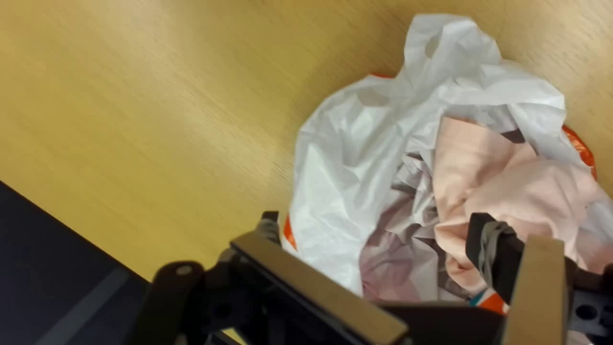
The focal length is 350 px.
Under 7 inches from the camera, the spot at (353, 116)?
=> No.
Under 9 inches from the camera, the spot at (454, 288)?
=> No.
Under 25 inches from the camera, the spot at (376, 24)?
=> Yes.
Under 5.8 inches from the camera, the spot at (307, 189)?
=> No.
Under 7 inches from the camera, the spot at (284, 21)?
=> No.
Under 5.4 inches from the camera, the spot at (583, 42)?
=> No.
